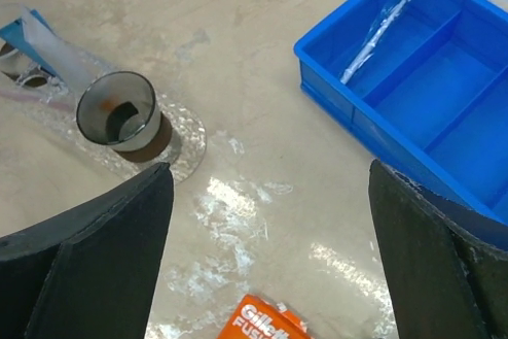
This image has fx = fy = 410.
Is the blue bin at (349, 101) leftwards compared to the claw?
No.

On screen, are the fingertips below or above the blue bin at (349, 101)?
Below.

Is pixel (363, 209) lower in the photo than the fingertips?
Yes.

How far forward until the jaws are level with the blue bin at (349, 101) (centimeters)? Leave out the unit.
19.8

